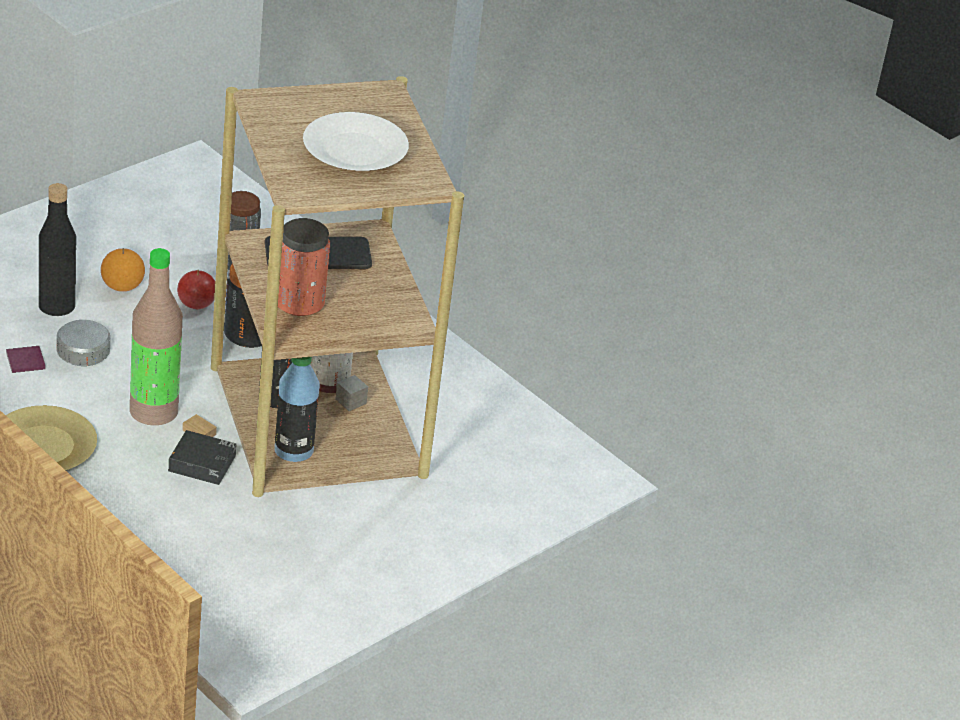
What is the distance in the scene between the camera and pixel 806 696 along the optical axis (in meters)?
4.79

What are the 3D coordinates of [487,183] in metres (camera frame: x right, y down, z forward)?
(0.018, -0.419, 6.042)

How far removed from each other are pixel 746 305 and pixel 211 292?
190.4 cm

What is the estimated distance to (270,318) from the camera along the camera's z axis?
3643 millimetres

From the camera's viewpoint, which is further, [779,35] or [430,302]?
[779,35]

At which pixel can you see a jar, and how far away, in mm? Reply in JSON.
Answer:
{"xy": [303, 267], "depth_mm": 3711}

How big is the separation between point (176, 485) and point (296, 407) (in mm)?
217

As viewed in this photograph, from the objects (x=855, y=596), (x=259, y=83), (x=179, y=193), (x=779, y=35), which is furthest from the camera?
(x=779, y=35)

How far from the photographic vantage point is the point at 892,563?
201.55 inches

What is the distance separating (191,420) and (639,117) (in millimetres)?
2638

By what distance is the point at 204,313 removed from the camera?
13.762 ft

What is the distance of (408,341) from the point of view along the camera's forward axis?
12.318ft

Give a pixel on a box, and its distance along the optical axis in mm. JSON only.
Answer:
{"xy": [202, 457], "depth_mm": 3866}

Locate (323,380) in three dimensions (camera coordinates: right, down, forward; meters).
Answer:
(-0.248, 0.032, 4.032)

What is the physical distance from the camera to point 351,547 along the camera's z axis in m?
3.78

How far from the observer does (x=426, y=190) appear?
3.61 meters

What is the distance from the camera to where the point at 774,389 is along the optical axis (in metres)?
5.53

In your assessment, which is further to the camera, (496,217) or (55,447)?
(496,217)

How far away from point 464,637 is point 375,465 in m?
0.98
